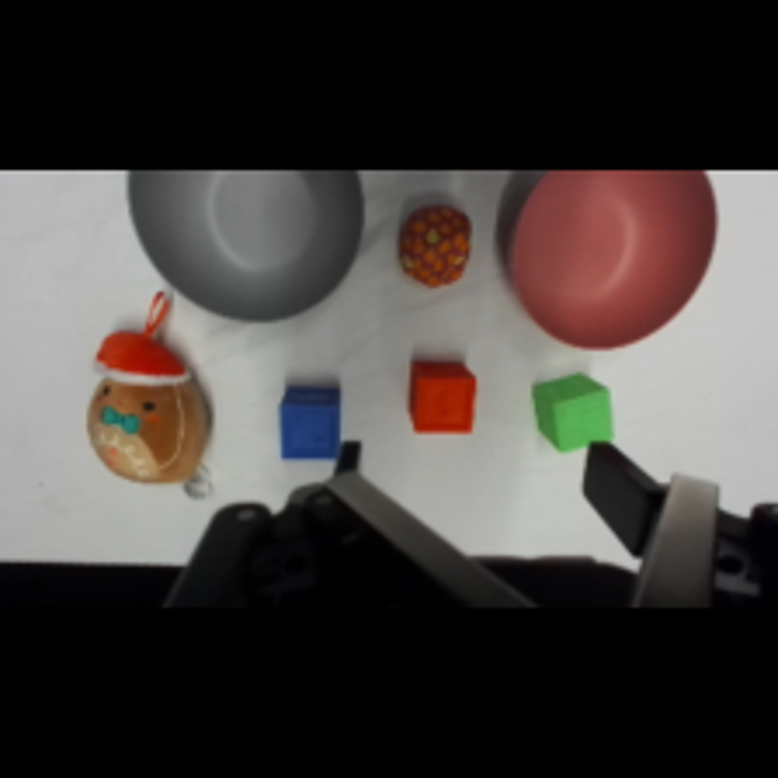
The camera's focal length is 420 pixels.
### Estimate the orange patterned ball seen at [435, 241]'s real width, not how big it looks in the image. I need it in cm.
5.5 cm

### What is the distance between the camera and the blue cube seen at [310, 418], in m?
0.390 m

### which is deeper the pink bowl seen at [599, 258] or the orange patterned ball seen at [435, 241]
The pink bowl

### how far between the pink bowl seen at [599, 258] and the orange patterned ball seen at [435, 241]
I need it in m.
0.177 m

